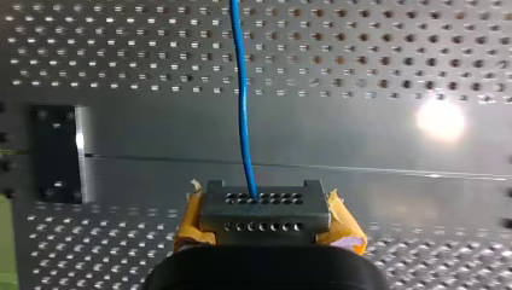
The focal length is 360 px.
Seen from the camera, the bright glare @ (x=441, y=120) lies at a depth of 32.9 cm.
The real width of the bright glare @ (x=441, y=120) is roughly 4.5 cm.
